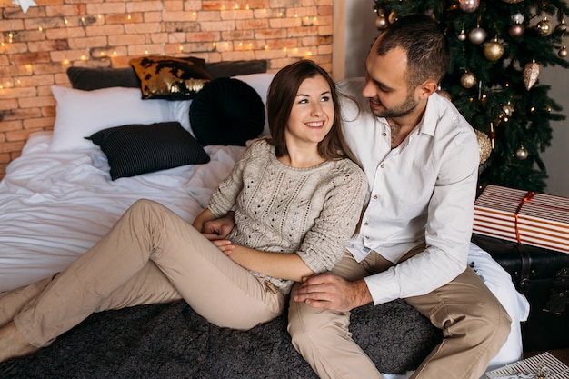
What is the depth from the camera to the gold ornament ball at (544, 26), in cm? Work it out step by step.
Edge pixels: (539, 21), (550, 34)
Actual size across the line of sight ≈ 7.4 cm
Apparent size = sqrt((550 - 539)^2 + (34 - 21)^2) = 17 px
Focal length ≈ 480 px
Distance = focal length * actual size / apparent size = 480 * 7.4 / 17 = 208.9 cm
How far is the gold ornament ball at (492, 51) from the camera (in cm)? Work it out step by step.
Edge pixels: (483, 51), (503, 51)
Actual size across the line of sight ≈ 9.1 cm
Apparent size = 503 - 483 = 20 px
Distance = focal length * actual size / apparent size = 480 * 9.1 / 20 = 218.4 cm
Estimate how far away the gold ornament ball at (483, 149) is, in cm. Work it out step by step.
Edge pixels: (477, 129), (482, 164)
Actual size across the line of sight ≈ 15.9 cm
Apparent size = sqrt((482 - 477)^2 + (164 - 129)^2) = 35 px
Distance = focal length * actual size / apparent size = 480 * 15.9 / 35 = 218.1 cm
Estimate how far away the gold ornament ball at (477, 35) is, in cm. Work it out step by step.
Edge pixels: (468, 35), (486, 35)
Actual size across the line of sight ≈ 8.0 cm
Apparent size = 486 - 468 = 18 px
Distance = focal length * actual size / apparent size = 480 * 8.0 / 18 = 213.3 cm
